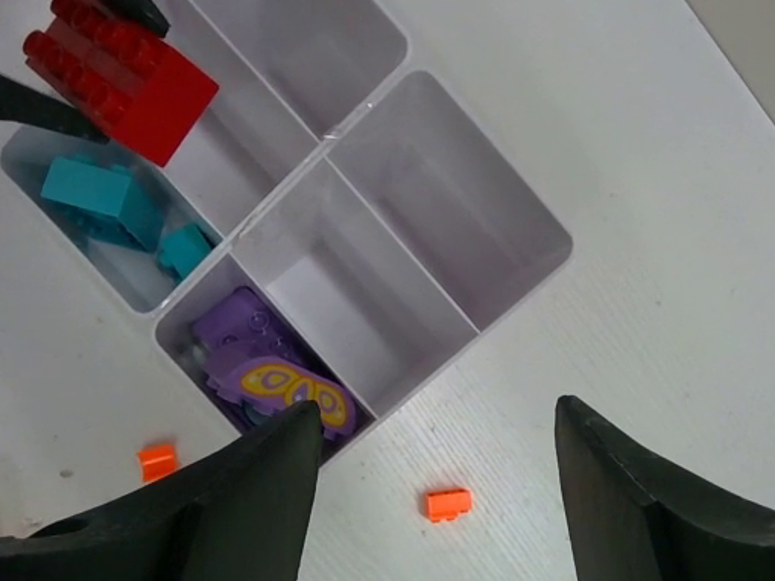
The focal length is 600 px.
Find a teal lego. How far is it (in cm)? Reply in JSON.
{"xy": [102, 200], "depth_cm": 25.5}
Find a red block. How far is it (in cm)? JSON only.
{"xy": [137, 87], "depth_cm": 17.3}
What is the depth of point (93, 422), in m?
0.303
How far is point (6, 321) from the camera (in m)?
0.300
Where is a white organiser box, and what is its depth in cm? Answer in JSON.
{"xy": [353, 196], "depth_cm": 23.8}
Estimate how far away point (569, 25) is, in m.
0.397
